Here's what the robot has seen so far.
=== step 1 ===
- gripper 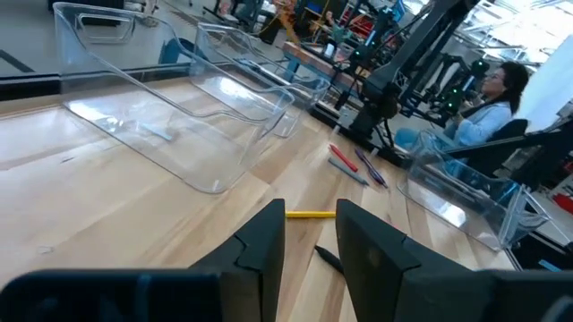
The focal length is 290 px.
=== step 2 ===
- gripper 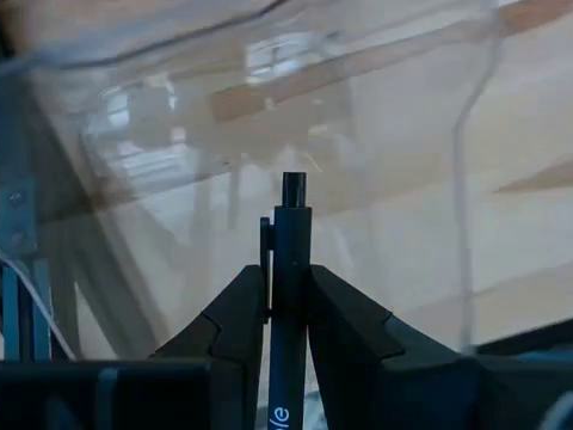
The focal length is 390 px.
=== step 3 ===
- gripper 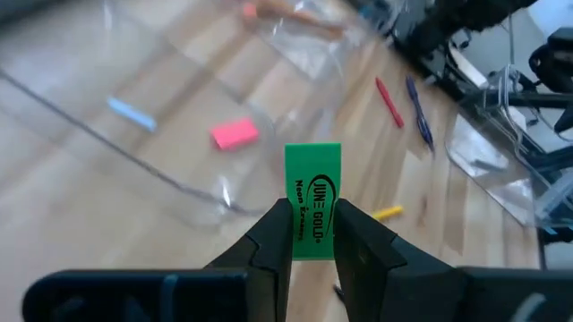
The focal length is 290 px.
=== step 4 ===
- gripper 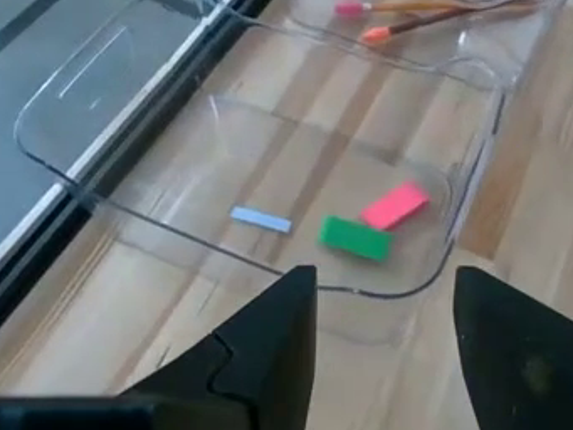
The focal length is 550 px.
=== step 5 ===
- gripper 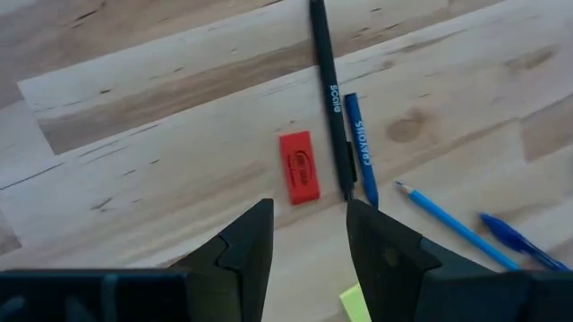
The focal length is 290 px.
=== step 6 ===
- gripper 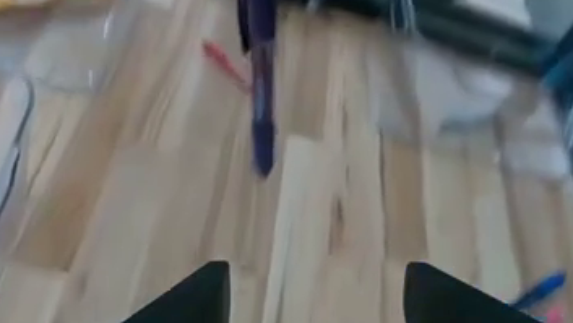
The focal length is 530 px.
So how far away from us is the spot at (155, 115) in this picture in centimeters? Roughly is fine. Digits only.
43
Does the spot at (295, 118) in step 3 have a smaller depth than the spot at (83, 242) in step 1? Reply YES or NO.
NO.
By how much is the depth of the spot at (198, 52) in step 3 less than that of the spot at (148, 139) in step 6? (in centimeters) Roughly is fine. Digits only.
10
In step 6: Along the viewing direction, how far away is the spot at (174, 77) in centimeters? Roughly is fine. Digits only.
46
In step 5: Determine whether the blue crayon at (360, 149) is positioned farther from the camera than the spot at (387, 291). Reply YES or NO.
YES.
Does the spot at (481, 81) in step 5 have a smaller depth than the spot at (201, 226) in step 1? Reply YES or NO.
YES.
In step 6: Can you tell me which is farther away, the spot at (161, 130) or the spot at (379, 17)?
spot at (379, 17)
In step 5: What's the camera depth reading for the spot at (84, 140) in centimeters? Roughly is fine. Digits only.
17
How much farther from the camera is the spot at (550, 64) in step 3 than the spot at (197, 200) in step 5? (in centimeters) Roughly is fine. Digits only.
26
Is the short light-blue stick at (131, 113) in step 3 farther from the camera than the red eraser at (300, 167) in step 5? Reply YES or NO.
YES.
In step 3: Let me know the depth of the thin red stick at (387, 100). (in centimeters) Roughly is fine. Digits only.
44
